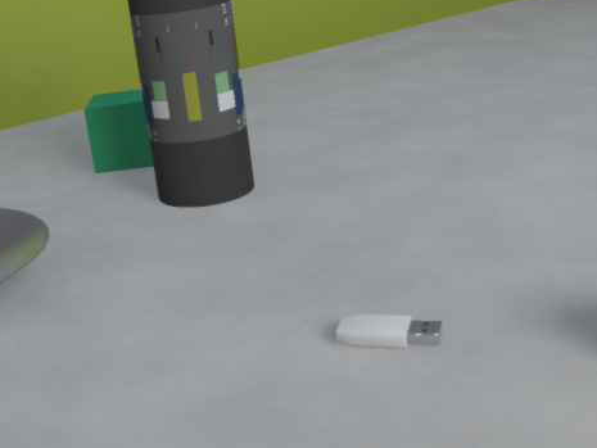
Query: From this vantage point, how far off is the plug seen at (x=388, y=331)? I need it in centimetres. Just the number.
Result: 37.9
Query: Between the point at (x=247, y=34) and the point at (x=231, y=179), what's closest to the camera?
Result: point at (x=231, y=179)
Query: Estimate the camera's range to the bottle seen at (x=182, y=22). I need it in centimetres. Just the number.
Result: 53.5
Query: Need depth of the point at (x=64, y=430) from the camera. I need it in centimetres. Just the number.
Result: 34.6
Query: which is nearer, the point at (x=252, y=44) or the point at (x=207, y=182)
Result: point at (x=207, y=182)
